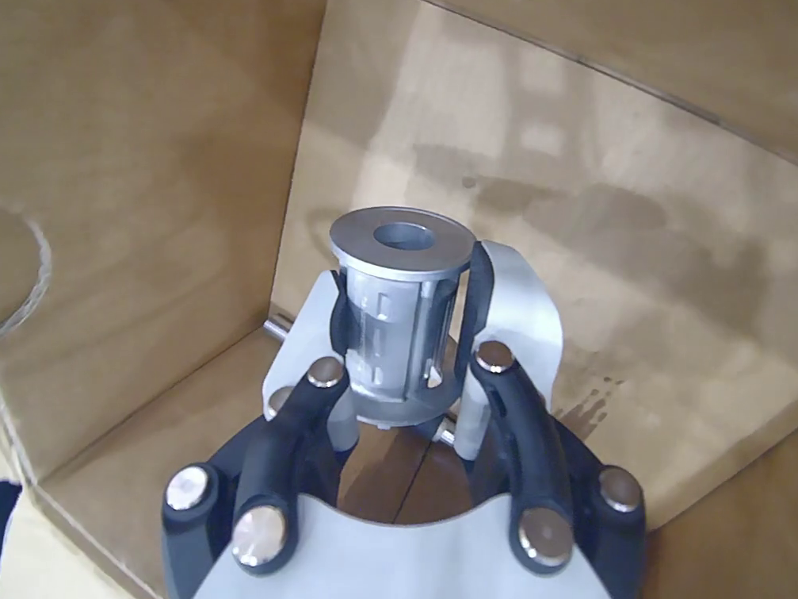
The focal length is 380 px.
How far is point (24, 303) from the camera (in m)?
0.117
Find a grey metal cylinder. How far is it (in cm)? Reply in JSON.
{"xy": [402, 261], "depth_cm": 10.5}
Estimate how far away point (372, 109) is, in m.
0.189
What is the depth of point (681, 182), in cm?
15.3
